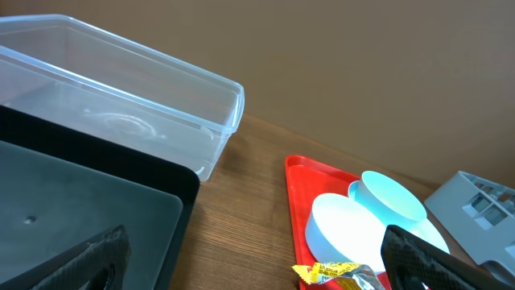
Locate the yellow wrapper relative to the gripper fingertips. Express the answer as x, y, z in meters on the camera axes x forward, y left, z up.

(0.154, -0.092, -0.090)

